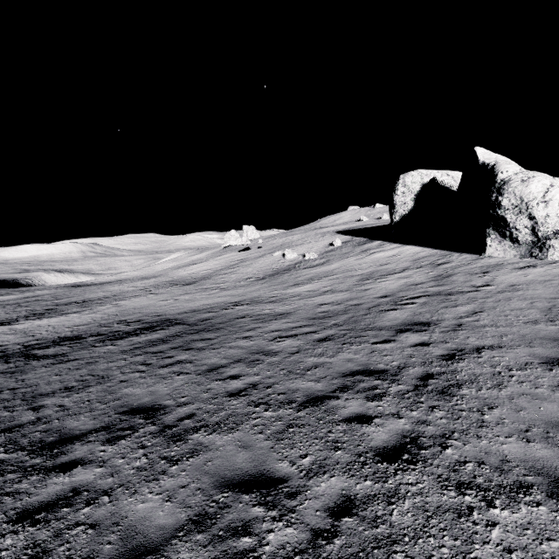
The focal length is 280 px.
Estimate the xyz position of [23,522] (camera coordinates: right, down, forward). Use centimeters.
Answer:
(-390, 370, 425)

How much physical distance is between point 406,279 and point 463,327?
8.03 m

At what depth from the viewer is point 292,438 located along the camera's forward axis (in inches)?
209

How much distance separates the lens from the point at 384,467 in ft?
14.4

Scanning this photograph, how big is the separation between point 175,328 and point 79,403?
7.92m

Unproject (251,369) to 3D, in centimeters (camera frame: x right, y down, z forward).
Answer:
(-89, 284, 879)

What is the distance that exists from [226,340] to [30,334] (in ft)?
63.3

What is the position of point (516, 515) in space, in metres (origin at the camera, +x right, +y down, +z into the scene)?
(2.92, 2.91, 3.45)

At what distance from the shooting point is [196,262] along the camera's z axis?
207 feet

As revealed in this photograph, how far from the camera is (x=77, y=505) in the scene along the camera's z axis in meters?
4.46

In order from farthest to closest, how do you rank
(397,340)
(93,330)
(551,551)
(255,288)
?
(255,288), (93,330), (397,340), (551,551)

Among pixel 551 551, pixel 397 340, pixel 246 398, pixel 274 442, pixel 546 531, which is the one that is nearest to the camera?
pixel 551 551

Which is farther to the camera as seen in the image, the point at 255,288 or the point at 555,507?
the point at 255,288

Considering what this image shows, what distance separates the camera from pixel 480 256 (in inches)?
731

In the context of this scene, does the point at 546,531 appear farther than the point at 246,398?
No

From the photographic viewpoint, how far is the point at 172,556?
137 inches

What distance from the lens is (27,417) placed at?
25.4 feet

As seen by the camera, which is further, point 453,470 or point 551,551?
point 453,470

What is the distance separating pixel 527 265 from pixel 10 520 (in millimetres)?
21241

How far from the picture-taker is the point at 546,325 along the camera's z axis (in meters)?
8.69

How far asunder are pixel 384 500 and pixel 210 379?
19.2ft

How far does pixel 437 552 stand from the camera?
3.17 m

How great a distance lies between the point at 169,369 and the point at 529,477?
373 inches
